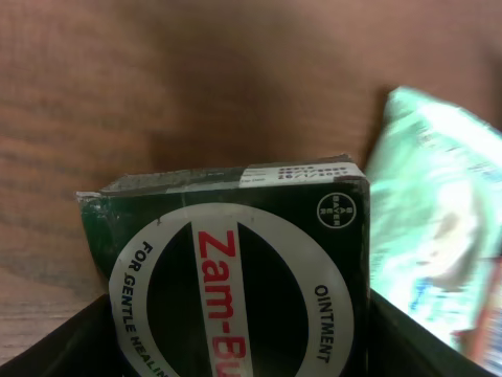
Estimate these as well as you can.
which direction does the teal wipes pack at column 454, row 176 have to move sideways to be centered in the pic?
left
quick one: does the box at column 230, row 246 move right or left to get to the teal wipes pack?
right
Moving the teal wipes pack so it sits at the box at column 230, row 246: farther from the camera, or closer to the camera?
closer
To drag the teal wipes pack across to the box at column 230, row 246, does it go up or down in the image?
down
